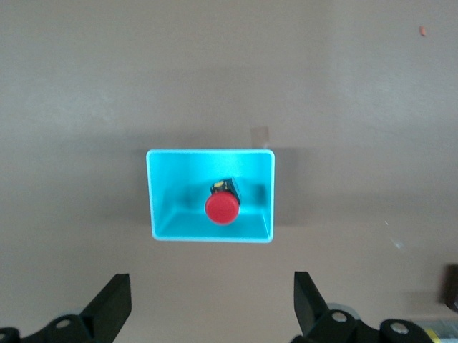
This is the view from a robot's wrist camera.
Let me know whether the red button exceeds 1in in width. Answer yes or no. yes
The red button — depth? 12.1in
